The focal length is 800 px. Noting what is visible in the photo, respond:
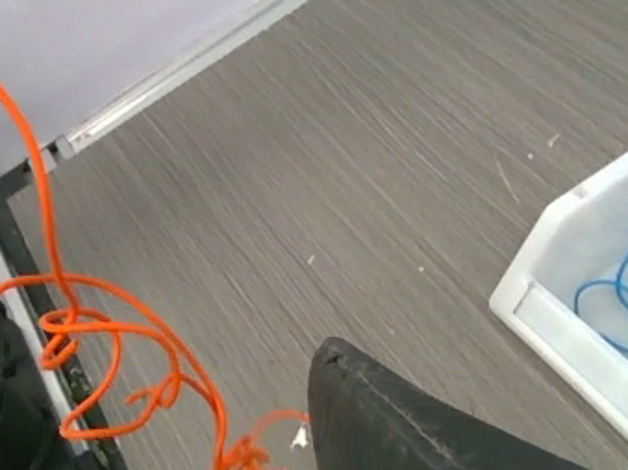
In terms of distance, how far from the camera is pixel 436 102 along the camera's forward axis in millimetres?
585

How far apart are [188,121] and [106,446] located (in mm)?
270

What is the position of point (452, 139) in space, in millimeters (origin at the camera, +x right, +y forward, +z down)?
(87, 563, -63)

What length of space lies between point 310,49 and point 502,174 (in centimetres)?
19.6

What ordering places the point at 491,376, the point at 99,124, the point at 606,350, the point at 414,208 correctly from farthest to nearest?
1. the point at 99,124
2. the point at 414,208
3. the point at 491,376
4. the point at 606,350

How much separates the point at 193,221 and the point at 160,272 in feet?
0.152

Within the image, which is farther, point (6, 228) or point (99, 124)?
point (99, 124)

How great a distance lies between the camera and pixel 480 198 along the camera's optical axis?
531 millimetres

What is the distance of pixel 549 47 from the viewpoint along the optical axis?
59.0 cm

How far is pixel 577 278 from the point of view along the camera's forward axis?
46.6 centimetres

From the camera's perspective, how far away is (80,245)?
590 mm

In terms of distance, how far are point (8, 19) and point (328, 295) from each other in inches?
14.30

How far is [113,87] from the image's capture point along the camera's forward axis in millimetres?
741

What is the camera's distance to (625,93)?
21.73 inches

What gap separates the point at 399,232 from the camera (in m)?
0.530

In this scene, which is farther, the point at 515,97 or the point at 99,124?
the point at 99,124

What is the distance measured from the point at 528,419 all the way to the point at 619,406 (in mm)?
53

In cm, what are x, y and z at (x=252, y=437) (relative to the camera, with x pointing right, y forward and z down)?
(-3.7, 47.2, 11.9)

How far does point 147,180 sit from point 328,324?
0.650 feet

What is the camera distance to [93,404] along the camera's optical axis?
0.508 m

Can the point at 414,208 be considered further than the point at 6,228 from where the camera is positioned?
No

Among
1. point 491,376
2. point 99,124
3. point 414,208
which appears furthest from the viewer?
point 99,124

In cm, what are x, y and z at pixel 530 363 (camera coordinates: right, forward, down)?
(11.2, 46.3, 7.0)
